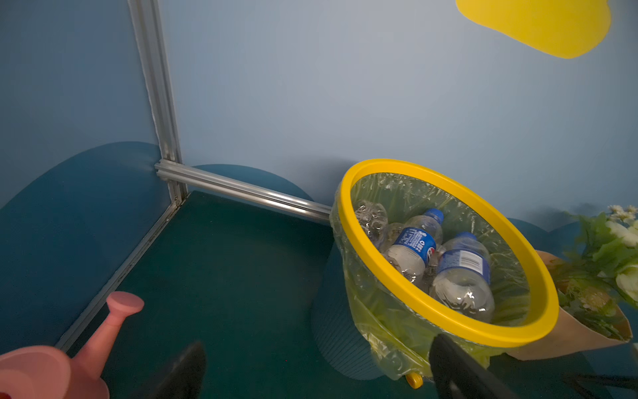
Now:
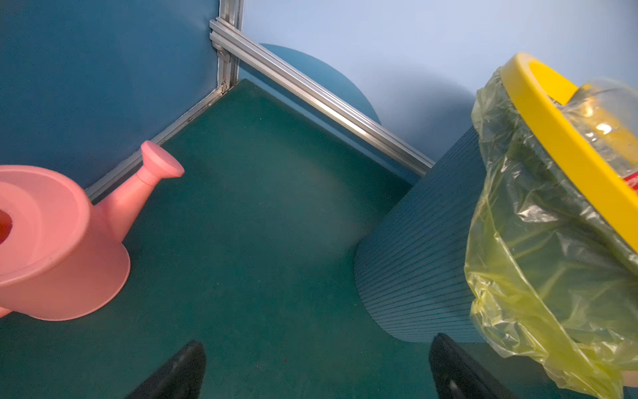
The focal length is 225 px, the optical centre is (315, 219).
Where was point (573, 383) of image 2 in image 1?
hidden
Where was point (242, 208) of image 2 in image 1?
[203, 307]
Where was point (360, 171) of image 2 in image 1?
[305, 236]
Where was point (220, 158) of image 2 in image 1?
[179, 268]
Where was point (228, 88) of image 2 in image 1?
[181, 202]
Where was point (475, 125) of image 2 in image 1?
[333, 222]
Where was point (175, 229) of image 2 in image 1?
[146, 347]
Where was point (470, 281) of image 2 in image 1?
[360, 329]
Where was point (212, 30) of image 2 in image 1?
[158, 169]
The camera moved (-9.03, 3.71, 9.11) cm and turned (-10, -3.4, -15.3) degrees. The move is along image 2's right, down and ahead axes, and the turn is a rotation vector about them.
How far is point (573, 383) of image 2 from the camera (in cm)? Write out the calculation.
Same point in image 1: hidden, so can't triangulate
Depth by eye ≈ 18.2 cm
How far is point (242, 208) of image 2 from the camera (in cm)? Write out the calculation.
Same point in image 1: (203, 307)
Lens distortion: small, but non-square pixels can throw off triangulation
Depth by eye ≈ 36.1 cm
